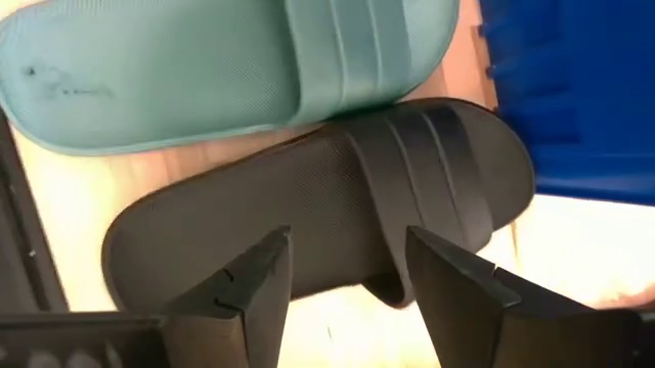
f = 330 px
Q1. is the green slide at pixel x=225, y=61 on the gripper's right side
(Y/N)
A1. N.

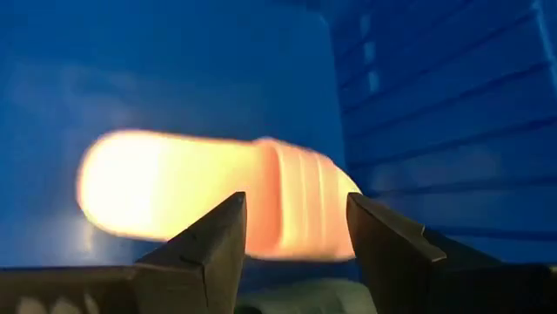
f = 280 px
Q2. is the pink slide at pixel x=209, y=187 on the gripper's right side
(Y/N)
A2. N.

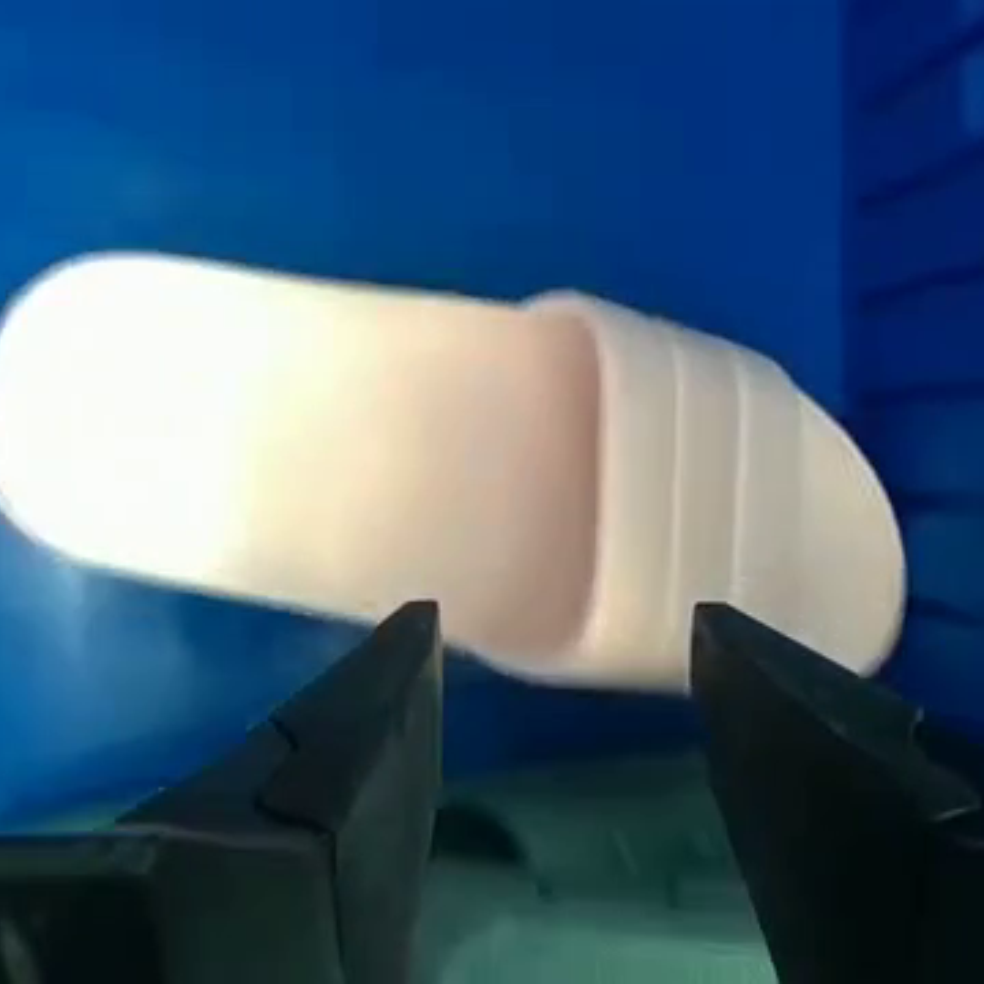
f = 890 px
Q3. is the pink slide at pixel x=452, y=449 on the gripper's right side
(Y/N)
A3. N.

